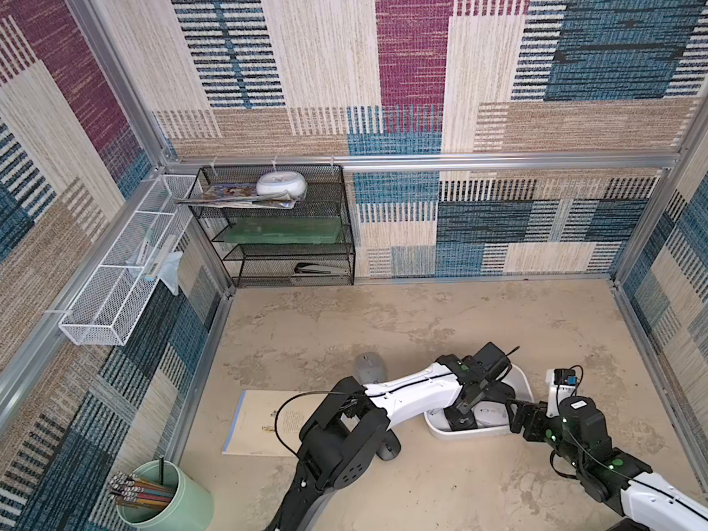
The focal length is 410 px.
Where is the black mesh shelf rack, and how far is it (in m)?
(277, 225), 1.090 m
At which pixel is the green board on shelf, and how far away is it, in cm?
(281, 230), 98.6 cm
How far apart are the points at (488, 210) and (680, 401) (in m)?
0.676
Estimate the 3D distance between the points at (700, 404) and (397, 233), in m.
0.850
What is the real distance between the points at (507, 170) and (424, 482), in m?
0.754
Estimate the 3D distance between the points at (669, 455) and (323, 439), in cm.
78.0
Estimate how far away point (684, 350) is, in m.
0.993
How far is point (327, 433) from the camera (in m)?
0.563
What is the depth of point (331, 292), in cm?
120.5
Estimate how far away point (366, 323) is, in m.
1.133
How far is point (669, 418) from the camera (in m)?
0.958
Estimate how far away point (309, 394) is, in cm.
50.6
